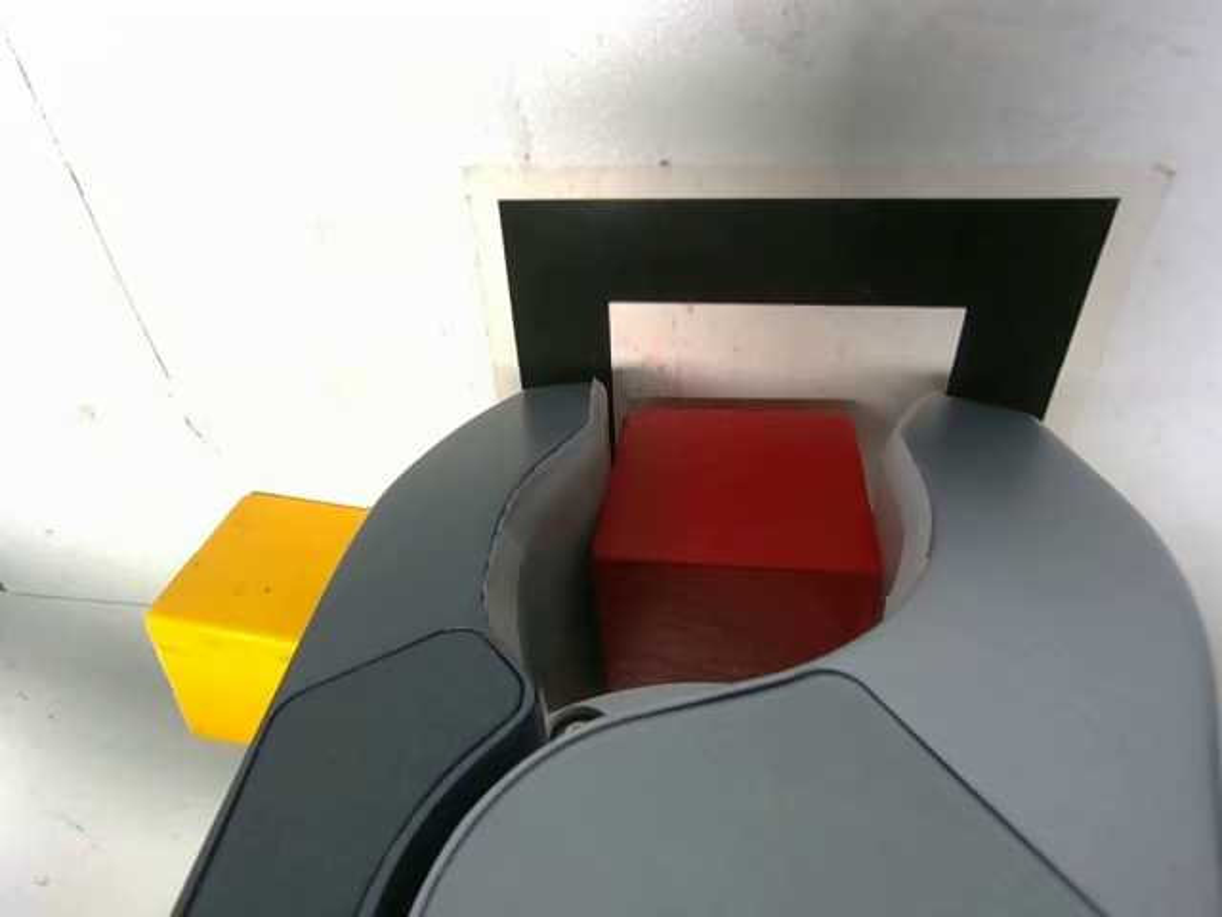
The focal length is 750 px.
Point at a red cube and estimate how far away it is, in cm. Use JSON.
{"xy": [739, 537], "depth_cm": 10.9}
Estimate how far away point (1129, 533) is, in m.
0.08
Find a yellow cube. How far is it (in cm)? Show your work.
Pixel: (251, 608)
Edges: (181, 711), (290, 496)
Span in the image = √((290 − 181)² + (711 − 496)²) = 241 px
True span ≈ 5.1 cm
Depth = focal length × true span ÷ span in the image = 750 × 5.1 ÷ 241 = 15.9 cm
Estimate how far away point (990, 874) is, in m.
0.05
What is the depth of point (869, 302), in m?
0.13
